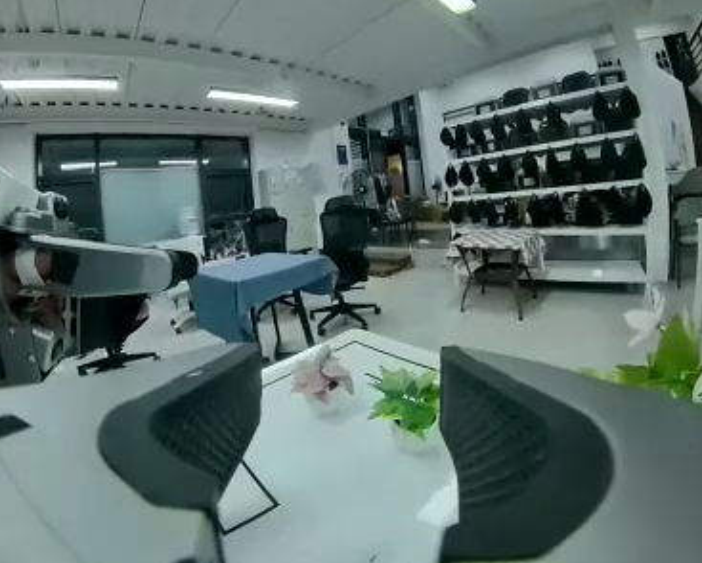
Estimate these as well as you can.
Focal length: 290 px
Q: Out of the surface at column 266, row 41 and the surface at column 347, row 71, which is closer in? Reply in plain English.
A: The surface at column 266, row 41, by the look of it.
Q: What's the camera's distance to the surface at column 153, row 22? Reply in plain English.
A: Its depth is about 157 centimetres.
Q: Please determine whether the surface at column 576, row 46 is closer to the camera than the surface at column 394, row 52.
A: No
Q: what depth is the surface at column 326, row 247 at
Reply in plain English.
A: The surface at column 326, row 247 sits about 280 centimetres away.
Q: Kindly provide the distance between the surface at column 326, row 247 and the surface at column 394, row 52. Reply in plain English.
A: It comes to 254 centimetres.
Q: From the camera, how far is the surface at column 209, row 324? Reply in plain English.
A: About 175 centimetres.
